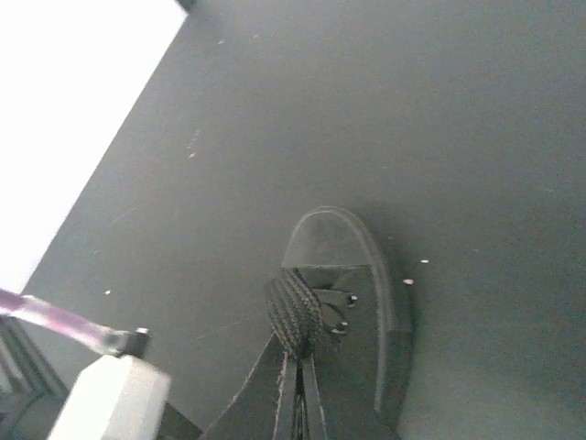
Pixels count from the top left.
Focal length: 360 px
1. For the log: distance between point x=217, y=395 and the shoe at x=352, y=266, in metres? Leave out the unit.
0.162
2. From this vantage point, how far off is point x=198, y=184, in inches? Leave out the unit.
17.1
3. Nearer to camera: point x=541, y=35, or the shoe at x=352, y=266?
shoe at x=352, y=266
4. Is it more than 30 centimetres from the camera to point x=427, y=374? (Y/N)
N
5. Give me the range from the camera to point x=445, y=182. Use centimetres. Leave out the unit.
25.8
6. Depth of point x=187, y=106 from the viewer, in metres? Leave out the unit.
0.543
